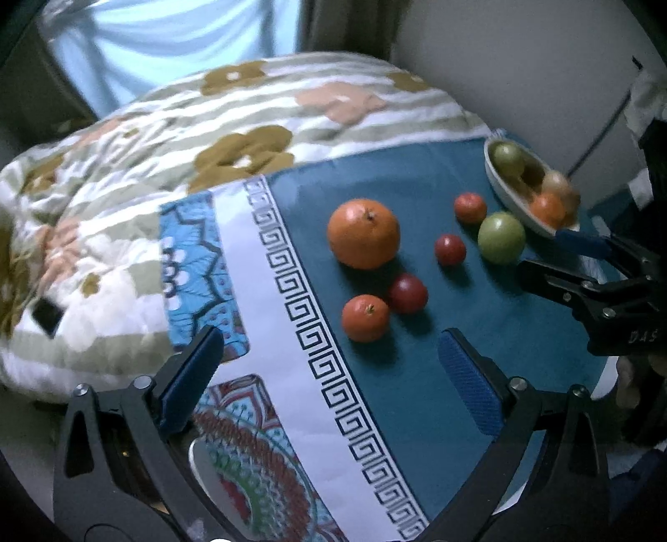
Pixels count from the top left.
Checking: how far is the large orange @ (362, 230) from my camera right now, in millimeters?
192 mm.
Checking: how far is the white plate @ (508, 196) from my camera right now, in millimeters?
259 mm.
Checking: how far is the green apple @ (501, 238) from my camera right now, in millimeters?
210 mm.
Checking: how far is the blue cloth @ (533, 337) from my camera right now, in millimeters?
201 mm.
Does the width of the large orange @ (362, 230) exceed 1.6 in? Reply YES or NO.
YES.
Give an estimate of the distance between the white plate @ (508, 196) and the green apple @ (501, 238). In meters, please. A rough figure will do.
roughly 0.09 m
